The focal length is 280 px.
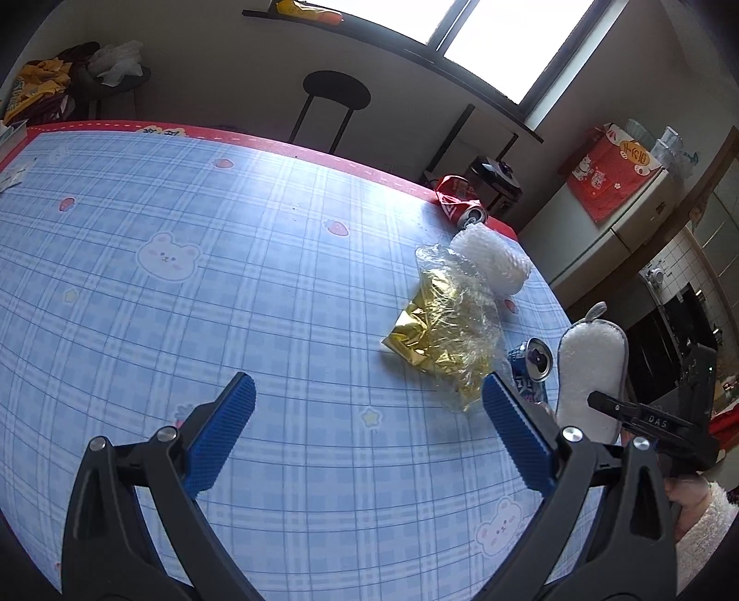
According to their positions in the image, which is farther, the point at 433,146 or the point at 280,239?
the point at 433,146

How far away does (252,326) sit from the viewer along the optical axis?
0.21 metres

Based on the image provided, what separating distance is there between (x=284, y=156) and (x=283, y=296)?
0.815 ft

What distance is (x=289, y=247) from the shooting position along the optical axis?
27.8cm

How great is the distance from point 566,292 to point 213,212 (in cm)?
186.9

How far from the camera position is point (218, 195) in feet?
0.91

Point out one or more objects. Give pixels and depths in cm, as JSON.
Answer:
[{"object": "wrapper", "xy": [443, 323], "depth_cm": 25.9}]

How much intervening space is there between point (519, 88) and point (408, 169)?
868mm

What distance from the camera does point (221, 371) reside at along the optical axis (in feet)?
0.60

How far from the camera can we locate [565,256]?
1352 millimetres

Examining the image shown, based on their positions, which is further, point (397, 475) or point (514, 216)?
point (514, 216)

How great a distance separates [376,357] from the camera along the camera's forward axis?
247 millimetres

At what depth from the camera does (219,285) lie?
221mm

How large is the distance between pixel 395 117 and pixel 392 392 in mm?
1221

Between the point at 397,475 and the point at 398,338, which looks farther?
the point at 398,338

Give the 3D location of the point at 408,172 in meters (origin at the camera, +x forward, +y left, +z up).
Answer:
(1.361, -0.197, 0.641)

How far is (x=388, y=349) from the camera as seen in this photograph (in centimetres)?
25.7

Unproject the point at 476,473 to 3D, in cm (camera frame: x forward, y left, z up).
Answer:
(21.4, -9.9, -16.4)
